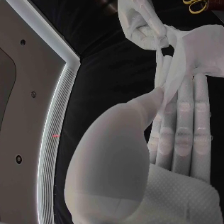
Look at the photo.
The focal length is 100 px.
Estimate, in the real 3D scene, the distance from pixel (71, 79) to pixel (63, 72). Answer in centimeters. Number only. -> 15
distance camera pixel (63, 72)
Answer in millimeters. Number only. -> 1305
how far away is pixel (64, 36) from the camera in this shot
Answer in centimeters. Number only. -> 126
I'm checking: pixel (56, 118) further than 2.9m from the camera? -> No.
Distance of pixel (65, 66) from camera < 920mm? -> No.
